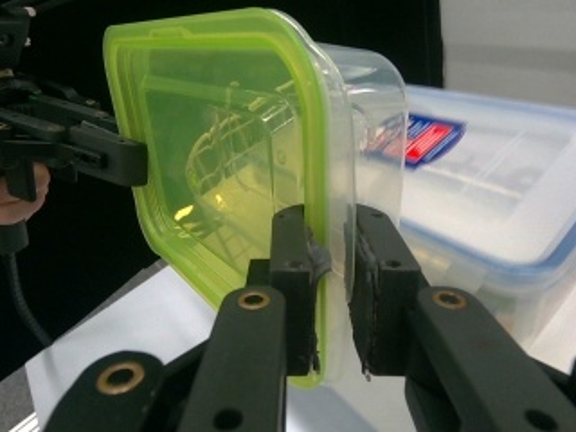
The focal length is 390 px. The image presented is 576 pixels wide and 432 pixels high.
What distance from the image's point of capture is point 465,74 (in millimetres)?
1634

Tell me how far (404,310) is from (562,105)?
1.734 m

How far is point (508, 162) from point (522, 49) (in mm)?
1551

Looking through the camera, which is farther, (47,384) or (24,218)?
(47,384)

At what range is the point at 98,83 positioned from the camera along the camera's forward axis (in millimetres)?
1017

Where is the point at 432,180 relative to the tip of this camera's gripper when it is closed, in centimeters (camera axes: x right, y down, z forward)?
(6.3, -2.4, 8.4)

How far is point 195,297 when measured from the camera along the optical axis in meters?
0.558

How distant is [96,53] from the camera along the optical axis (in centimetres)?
98.1

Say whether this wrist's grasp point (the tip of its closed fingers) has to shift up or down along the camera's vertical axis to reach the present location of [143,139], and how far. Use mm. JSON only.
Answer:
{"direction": "up", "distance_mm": 47}

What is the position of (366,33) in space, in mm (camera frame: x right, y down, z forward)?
(289, -673, 1430)

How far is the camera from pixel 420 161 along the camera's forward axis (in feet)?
0.689

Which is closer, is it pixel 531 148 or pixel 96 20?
pixel 531 148

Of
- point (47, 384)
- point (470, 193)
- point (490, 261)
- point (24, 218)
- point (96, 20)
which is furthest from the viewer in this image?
point (96, 20)

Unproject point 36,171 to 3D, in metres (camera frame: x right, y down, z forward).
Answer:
(-0.146, -0.026, 0.229)

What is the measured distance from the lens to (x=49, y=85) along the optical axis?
24.3cm

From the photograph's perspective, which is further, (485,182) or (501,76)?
(501,76)

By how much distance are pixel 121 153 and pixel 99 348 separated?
1.427ft

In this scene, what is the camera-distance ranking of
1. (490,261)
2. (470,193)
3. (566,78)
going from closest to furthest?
(490,261)
(470,193)
(566,78)

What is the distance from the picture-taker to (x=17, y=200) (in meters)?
0.241

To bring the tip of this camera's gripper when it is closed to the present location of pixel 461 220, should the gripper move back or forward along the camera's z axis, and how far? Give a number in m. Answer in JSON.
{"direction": "forward", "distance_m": 0.060}

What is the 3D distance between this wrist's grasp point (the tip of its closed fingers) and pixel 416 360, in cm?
4.9

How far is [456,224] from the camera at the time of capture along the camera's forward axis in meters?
0.171

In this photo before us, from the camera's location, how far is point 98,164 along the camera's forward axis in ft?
0.660

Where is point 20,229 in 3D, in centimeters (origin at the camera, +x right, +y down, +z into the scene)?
(-17.7, 0.9, 26.1)

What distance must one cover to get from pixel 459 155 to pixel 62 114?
8.79 inches

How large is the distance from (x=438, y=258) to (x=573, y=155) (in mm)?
88

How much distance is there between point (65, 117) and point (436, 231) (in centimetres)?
21.1
